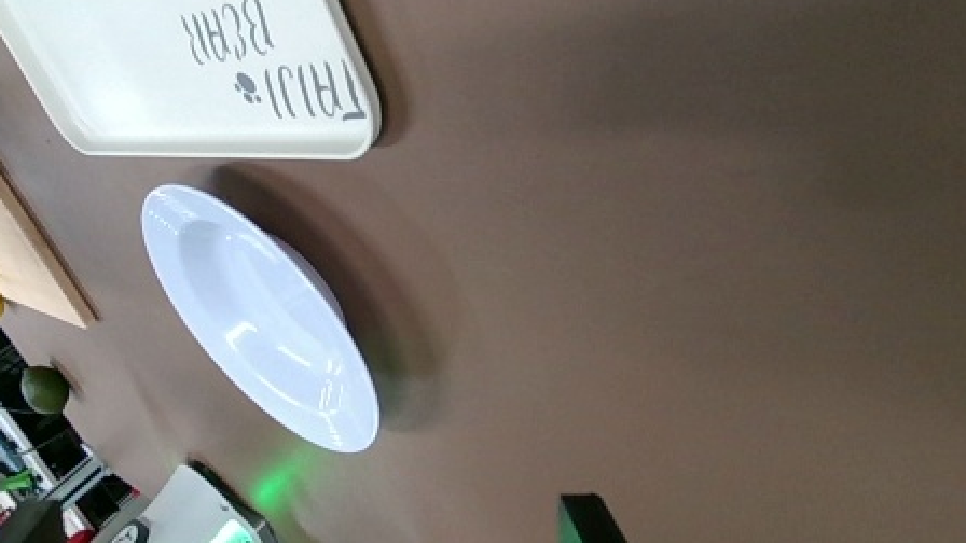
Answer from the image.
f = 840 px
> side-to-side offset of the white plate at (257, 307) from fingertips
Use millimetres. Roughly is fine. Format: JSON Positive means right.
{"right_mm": -65}
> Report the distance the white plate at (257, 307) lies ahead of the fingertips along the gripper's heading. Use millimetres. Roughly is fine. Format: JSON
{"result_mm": 430}
